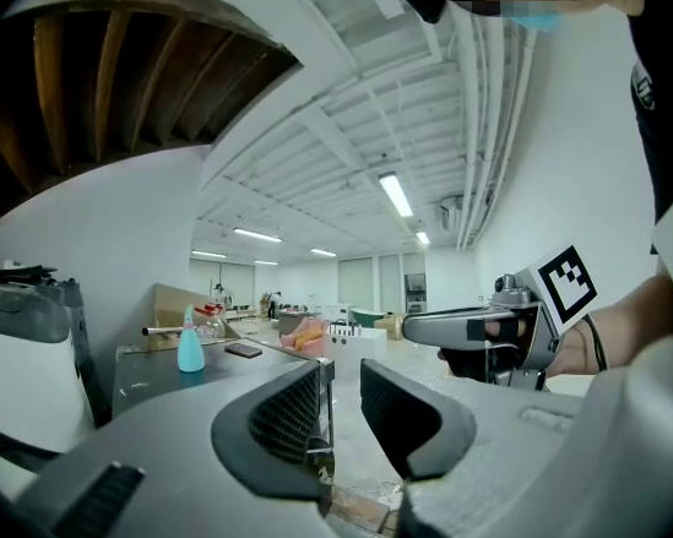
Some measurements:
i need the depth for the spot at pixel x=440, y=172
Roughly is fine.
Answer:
Roughly 85 in.
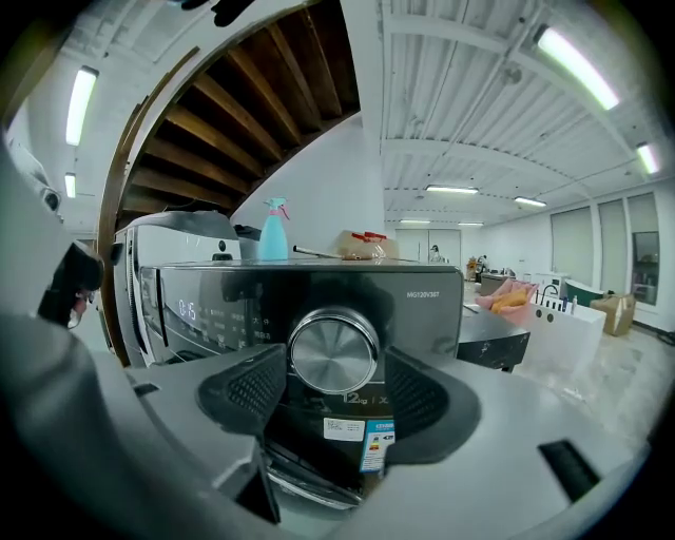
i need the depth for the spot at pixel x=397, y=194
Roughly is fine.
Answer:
Roughly 161 in.
